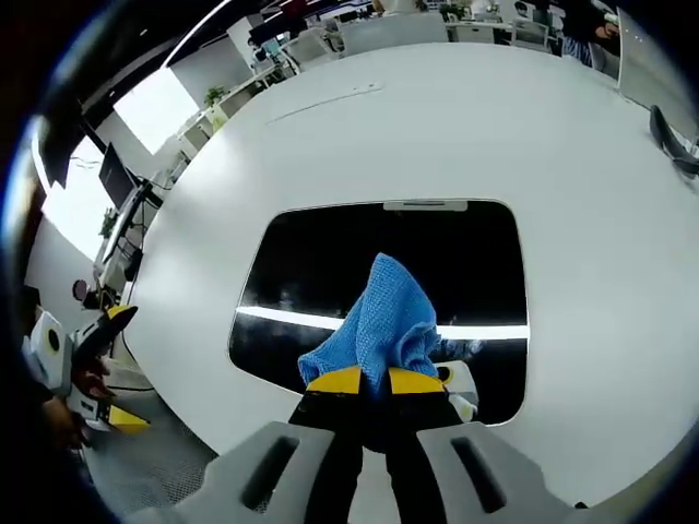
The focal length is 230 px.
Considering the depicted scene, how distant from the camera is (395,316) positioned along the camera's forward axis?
112 mm

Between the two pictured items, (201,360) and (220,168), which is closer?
(201,360)

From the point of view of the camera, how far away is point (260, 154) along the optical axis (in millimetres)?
356

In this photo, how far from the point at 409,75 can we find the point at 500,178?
0.378 metres

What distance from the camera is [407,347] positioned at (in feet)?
0.352

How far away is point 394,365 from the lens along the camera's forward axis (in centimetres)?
10.3

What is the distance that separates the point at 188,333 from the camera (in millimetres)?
213

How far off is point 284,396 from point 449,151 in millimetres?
277

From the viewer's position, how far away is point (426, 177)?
0.658 ft

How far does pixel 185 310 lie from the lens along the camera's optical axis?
0.767 ft

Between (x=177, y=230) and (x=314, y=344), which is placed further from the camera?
(x=177, y=230)

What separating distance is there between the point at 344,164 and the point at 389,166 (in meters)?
0.057

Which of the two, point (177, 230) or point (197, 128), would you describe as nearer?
point (177, 230)

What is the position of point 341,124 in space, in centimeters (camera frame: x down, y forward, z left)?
(-21.7, 30.9, 2.9)

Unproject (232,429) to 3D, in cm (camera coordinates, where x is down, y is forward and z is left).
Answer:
(15.0, 14.4, 11.6)

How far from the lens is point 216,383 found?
0.561ft

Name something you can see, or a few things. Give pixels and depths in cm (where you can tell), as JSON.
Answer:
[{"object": "blue cloth", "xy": [382, 326], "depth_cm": 10.8}, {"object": "dark mirror", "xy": [329, 268]}]

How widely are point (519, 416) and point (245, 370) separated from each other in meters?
0.207
